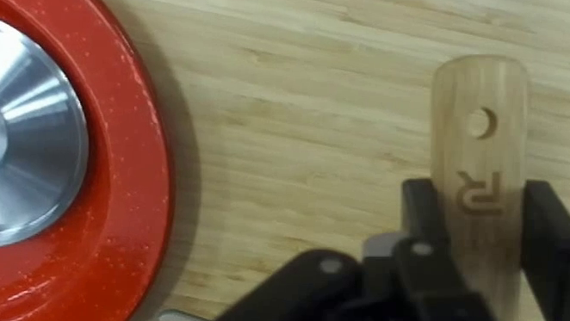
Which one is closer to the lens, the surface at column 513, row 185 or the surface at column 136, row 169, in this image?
the surface at column 513, row 185
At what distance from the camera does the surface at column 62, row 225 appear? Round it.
roughly 35 cm
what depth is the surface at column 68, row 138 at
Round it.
roughly 33 cm
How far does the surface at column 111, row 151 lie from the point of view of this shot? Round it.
roughly 32 cm
